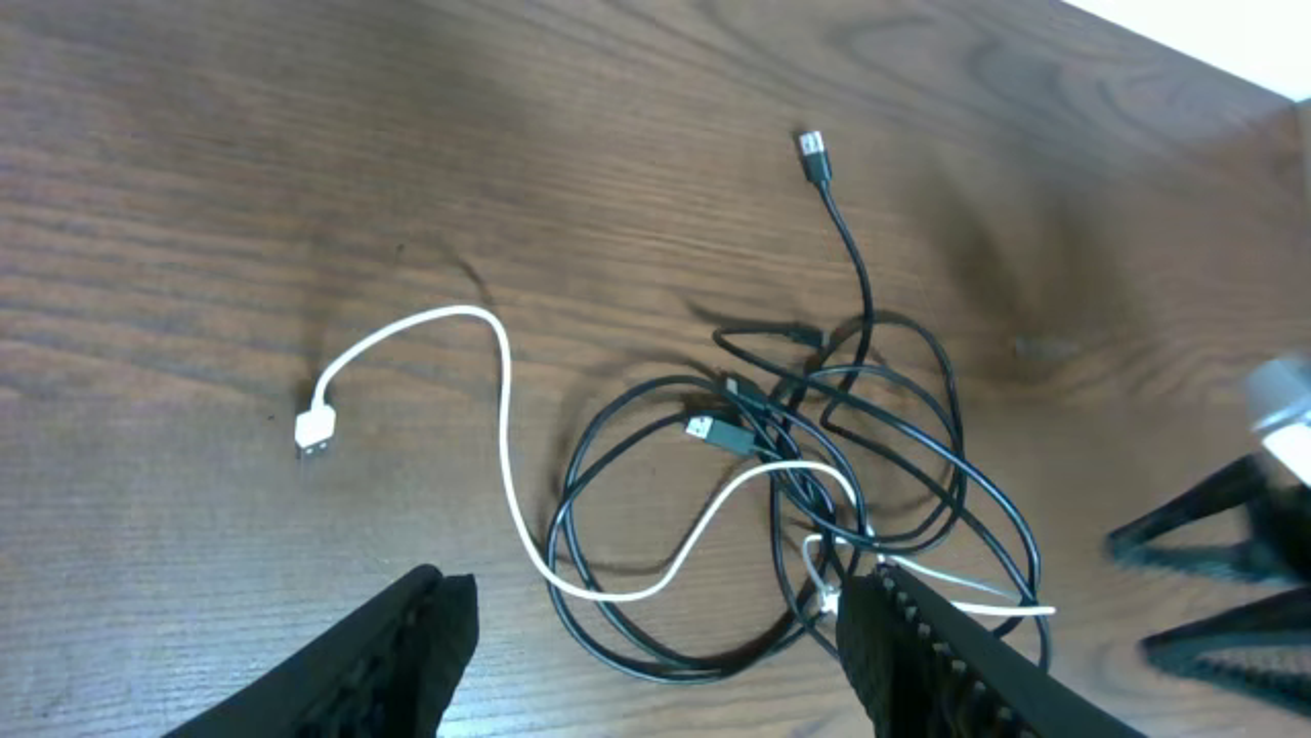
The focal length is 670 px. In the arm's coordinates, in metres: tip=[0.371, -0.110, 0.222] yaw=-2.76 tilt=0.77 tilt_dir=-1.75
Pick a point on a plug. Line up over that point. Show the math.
Plug: pixel (316, 421)
Spot straight below the gripper: (420, 521)
Gap right in the picture: about -0.046 m
Gap up in the picture: about 0.042 m
Picture right, in the arm's axes = (cos(yaw), sin(yaw)) = (cos(-2.76), sin(-2.76)) = (-0.928, -0.372)
Picture up, in the arm's axes = (-sin(yaw), cos(yaw)) = (0.372, -0.928)
Move = gap right * picture right + gap up * picture up = -0.046 * (-0.928, -0.372) + 0.042 * (0.372, -0.928) = (0.058, -0.022) m
Target = tip + move = (0.371, -0.110) + (0.058, -0.022) = (0.429, -0.132) m
Distance to move = sqrt(0.058^2 + (-0.022)^2) = 0.062 m
Lined up before moving (within 0.02 m)? 0.062 >= 0.02, so no
